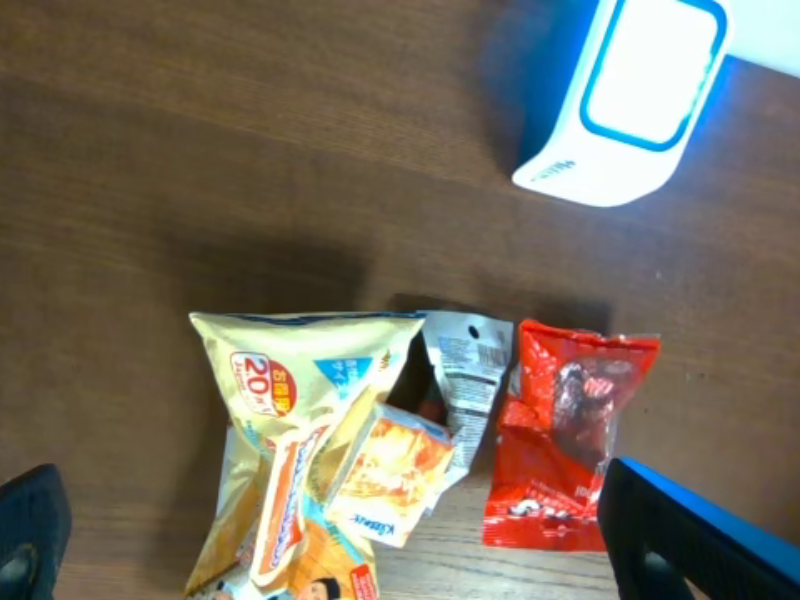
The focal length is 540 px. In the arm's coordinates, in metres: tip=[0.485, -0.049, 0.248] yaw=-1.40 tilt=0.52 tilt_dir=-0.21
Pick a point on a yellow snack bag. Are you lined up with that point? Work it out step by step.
Yellow snack bag: pixel (305, 367)
Spot straight below the gripper: (259, 375)
Offset right in the image ≈ 0.024 m
Offset up in the image ≈ 0.003 m
Image right, in the arm's axes = (cos(yaw), sin(yaw)) = (cos(-1.40), sin(-1.40)) = (0.170, -0.985)
Image up, in the arm's axes = (-sin(yaw), cos(yaw)) = (0.985, 0.170)
Move = offset right × image right + offset up × image up = 0.024 × (0.170, -0.985) + 0.003 × (0.985, 0.170) = (0.007, -0.023) m
Goal = tip + move = (0.485, -0.049) + (0.007, -0.023) = (0.492, -0.072) m
Length of the move = √(0.007² + (-0.023)²) = 0.024 m
Lined up (within 0.02 m)? 0.024 ≥ 0.02, so no
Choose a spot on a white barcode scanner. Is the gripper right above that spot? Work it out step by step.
White barcode scanner: pixel (657, 40)
Spot straight below the gripper: (259, 375)
Offset right in the image ≈ 0.226 m
Offset up in the image ≈ 0.194 m
Image right, in the arm's axes = (cos(yaw), sin(yaw)) = (cos(-1.40), sin(-1.40)) = (0.170, -0.985)
Image up, in the arm's axes = (-sin(yaw), cos(yaw)) = (0.985, 0.170)
Move = offset right × image right + offset up × image up = 0.226 × (0.170, -0.985) + 0.194 × (0.985, 0.170) = (0.230, -0.190) m
Goal = tip + move = (0.485, -0.049) + (0.230, -0.190) = (0.715, -0.239) m
Length of the move = √(0.230² + (-0.190)²) = 0.298 m
Lined up (within 0.02 m)? 0.298 ≥ 0.02, so no
